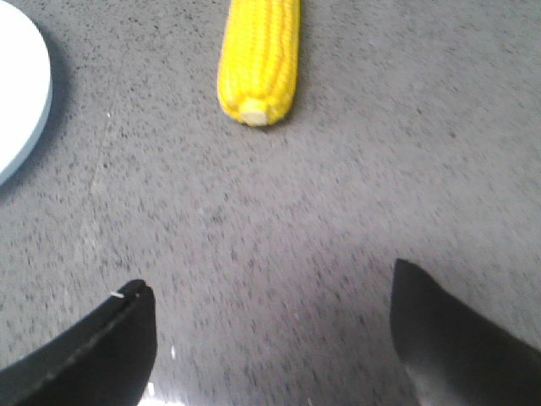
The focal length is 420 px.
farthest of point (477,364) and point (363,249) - point (363,249)
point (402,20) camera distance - 0.321m
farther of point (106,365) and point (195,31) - point (195,31)
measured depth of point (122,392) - 0.093m
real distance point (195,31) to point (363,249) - 0.204m
